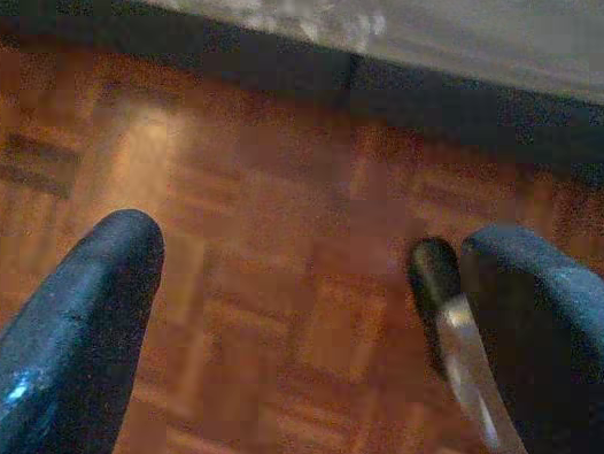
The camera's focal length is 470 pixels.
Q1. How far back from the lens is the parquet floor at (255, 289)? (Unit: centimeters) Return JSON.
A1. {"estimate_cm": 66.5}

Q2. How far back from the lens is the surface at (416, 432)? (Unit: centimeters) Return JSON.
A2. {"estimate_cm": 65.6}

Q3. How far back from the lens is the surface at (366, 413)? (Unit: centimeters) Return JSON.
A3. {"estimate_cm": 65.6}

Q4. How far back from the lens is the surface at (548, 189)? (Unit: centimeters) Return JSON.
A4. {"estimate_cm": 65.3}

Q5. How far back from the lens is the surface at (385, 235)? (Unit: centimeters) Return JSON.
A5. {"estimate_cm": 66.5}

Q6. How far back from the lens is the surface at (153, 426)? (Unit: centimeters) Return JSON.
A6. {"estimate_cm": 65.3}

